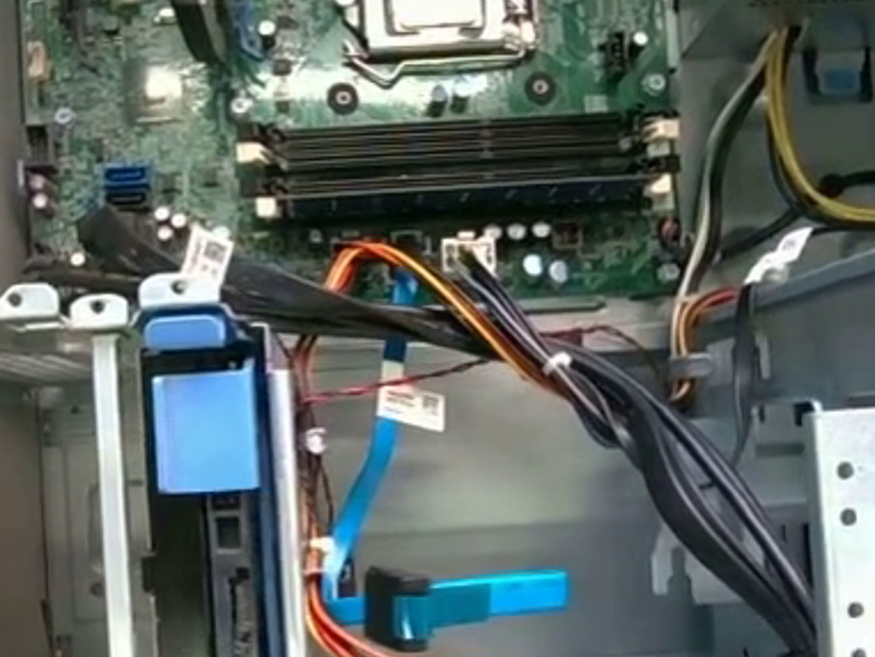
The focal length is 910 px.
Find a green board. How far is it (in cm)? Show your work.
Location: (125, 93)
Opposite edges: (26, 68), (667, 68)
Size in pixels = 667 - 26 = 641 px
Actual size ≈ 24.2 cm
Depth = focal length * actual size / size in pixels = 910 * 24.2 / 641 = 34.4 cm
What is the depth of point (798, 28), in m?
0.331
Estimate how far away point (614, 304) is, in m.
0.351
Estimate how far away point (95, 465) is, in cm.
35.4
